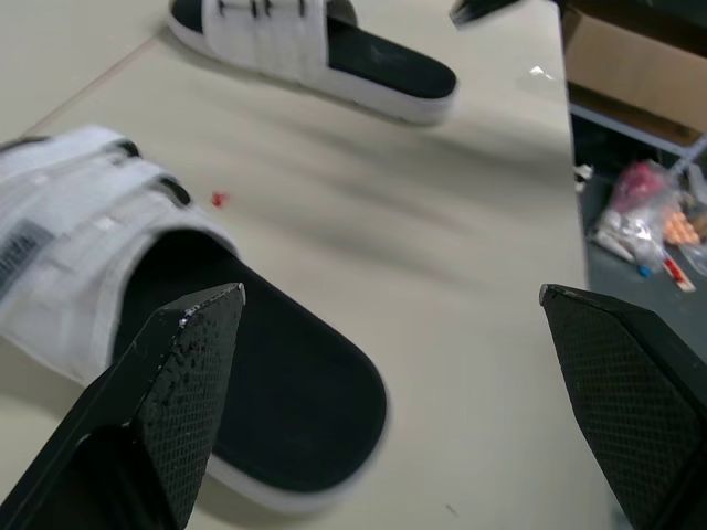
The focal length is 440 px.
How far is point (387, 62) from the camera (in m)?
0.382
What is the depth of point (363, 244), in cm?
27.9
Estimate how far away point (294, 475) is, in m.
0.166
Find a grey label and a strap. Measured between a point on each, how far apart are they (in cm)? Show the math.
Grey label: at (28, 237), depth ≈ 16.2 cm
Strap: at (271, 38), depth ≈ 34.7 cm
Offset across the image ≈ 18.1 cm
Depth offset = 34.7 - 16.2 = 18.5 cm
Total distance = √(offset across the image² + depth offset²) = √(18.1² + 18.5²) = 25.9 cm
